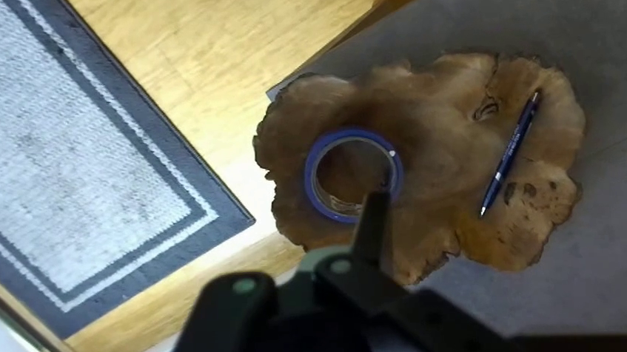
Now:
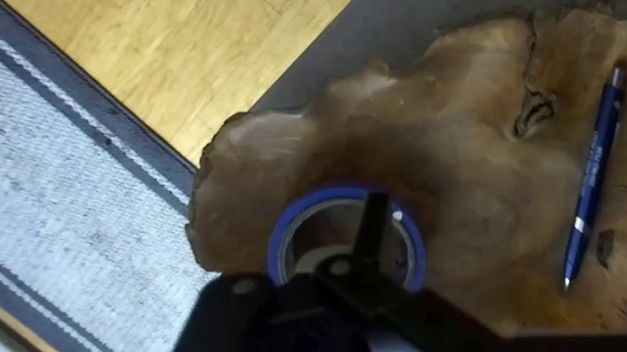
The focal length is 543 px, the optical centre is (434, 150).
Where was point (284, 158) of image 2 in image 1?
[326, 105]
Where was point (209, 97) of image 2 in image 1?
[172, 31]
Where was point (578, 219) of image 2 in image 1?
[498, 173]
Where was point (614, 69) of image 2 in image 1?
[534, 92]
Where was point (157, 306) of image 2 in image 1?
[77, 214]
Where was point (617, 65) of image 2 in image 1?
[536, 91]
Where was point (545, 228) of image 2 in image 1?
[477, 176]
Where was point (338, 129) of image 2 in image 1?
[366, 93]
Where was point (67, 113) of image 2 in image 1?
[22, 16]
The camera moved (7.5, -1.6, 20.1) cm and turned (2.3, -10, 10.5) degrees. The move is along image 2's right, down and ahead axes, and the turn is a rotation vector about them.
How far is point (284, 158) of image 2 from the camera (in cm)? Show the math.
Match in image 1: (326, 105)
Lens distortion: small
Corrected for the turn = (326, 105) rotated by (-2.3, 10, -10.5) degrees = (418, 139)
Disparity in x = 418 − 284 = 134 px
Pixels from centre = 418 − 434 = -16 px
Depth = (focal length × move right − pixels from centre × move ahead) / disparity = (543 × 7.5 − (-16) × 20.1) / 134 = (4072.5 − (-321.6)) / 134 = 4394.1 / 134 = 32.8 cm
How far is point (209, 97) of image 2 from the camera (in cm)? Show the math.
Match in image 1: (172, 31)
Lens distortion: small
Corrected for the turn = (172, 31) rotated by (-2.3, 10, -10.5) degrees = (268, 98)
Disparity in x = 268 − 209 = 59 px
Pixels from centre = 268 − 434 = -166 px
Depth = (focal length × move right − pixels from centre × move ahead) / disparity = (543 × 7.5 − (-166) × 20.1) / 59 = (4072.5 − (-3336.6)) / 59 = 7409.1 / 59 = 125.6 cm
